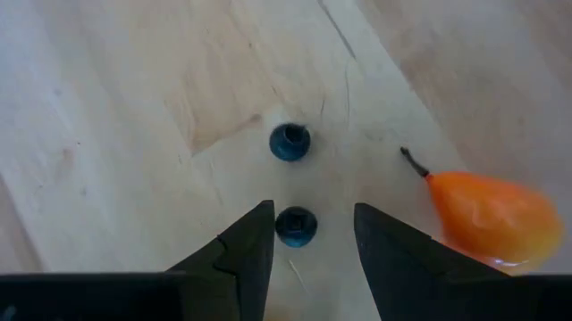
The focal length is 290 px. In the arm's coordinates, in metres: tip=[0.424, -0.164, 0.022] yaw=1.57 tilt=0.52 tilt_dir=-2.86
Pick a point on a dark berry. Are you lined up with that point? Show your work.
Dark berry: pixel (295, 225)
Where the gripper would land: (315, 213)
Error right in the image ≈ -0.007 m
Error up in the image ≈ -0.004 m
Image right, in the arm's axes = (cos(yaw), sin(yaw)) = (cos(1.57), sin(1.57)) = (0.001, 1.000)
Image up, in the arm's axes = (-sin(yaw), cos(yaw)) = (-1.000, 0.001)
Move = error right × image right + error up × image up = -0.007 × (0.001, 1.000) + (-0.004) × (-1.000, 0.001) = (0.004, -0.007) m
Target = tip + move = (0.424, -0.164) + (0.004, -0.007) = (0.428, -0.171) m
Distance to move = √(0.004² + (-0.007)²) = 0.008 m
Lined up (within 0.02 m)? 0.008 < 0.02, so yes
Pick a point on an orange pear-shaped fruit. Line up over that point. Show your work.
Orange pear-shaped fruit: pixel (496, 218)
Where the gripper would land: (315, 213)
Error right in the image ≈ 0.053 m
Error up in the image ≈ -0.001 m
Image right, in the arm's axes = (cos(yaw), sin(yaw)) = (cos(1.57), sin(1.57)) = (0.001, 1.000)
Image up, in the arm's axes = (-sin(yaw), cos(yaw)) = (-1.000, 0.001)
Move = error right × image right + error up × image up = 0.053 × (0.001, 1.000) + (-0.001) × (-1.000, 0.001) = (0.001, 0.053) m
Target = tip + move = (0.424, -0.164) + (0.001, 0.053) = (0.425, -0.111) m
Distance to move = √(0.001² + 0.053²) = 0.053 m
Lined up already (within 0.02 m)? 0.053 ≥ 0.02, so no
